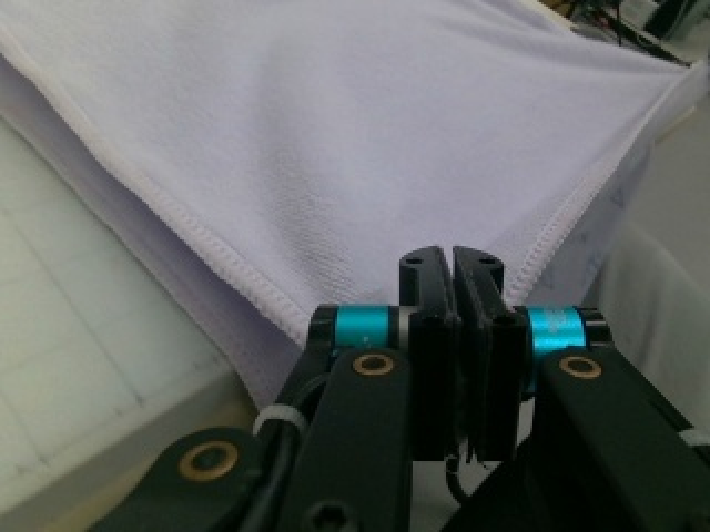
[request] Tell me how far into the scene the surface at x=391, y=211 sits, measured from the camera. Round it.
[reply] 18 cm.
[request] Please tell me the depth of the surface at x=85, y=442 as seen from the camera. Round it.
[reply] 11 cm.
[request] Is the surface at x=216, y=417 set back farther from the camera than the surface at x=262, y=154?
[reply] No.
[request] Would the surface at x=54, y=329 be more than 7.2 cm from the camera in this shot?
[reply] Yes.
[request] Estimate the camera's range to the surface at x=18, y=468. Round it.
[reply] 10 cm.
[request] Does the surface at x=256, y=380 lie beyond 24 cm of the camera?
[reply] No.
